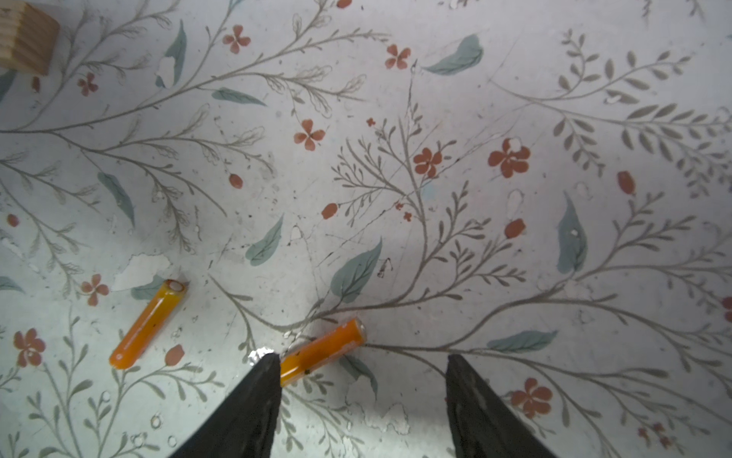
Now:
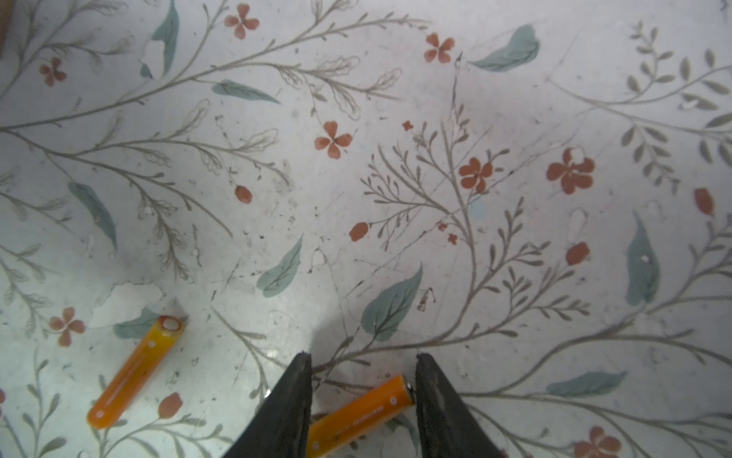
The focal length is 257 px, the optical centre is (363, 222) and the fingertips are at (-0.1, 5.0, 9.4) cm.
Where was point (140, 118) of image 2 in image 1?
[154, 120]
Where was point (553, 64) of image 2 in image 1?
[494, 67]
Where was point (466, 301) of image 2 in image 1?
[418, 269]
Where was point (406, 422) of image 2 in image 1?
[367, 372]
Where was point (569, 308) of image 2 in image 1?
[507, 275]
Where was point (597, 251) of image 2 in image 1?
[532, 226]
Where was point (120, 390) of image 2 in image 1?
[135, 337]
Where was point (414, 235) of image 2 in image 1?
[375, 214]
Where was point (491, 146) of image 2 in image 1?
[440, 138]
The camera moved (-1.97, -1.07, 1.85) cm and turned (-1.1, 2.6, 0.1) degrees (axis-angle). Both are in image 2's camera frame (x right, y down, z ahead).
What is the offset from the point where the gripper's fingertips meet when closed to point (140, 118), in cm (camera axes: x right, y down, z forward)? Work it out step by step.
In image 1: (154, 120)
Lens distortion: small
Without the rotation = (154, 120) rotated by (1.1, -2.6, -0.1) degrees = (132, 110)
Shift in x = 132 - 140 = -8 px, too small to triangulate
Depth by eye ≈ 10.9 cm
Right of the camera ≈ -9.5 cm
Down from the camera ≈ -4.1 cm
From the fingertips = (right, down, depth) - fingertips = (-9.5, -4.1, 10.9) - (-0.1, 5.0, 9.4) = (-9.4, -9.1, 1.5) cm
Between the fingers? no
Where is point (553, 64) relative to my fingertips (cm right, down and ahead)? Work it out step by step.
In image 1: (494, 67)
Lens distortion: small
Without the rotation = (494, 67) rotated by (1.1, -2.6, -0.1) degrees = (481, 63)
Shift in x = 481 - 553 = -72 px
Pixels from centre = 481 - 363 = 118 px
Depth = (focal length * move right - pixels from centre * move ahead) / shift = (257 * (-1.97) - 118 * 1.85) / (-72) = (-506.29 - 218.3) / (-72) = -724.59 / (-72) = 10.1 cm
Right of the camera ≈ 7.5 cm
Down from the camera ≈ -5.8 cm
From the fingertips = (right, down, depth) - fingertips = (7.5, -5.8, 10.1) - (-0.1, 5.0, 9.4) = (7.6, -10.8, 0.7) cm
Between the fingers? no
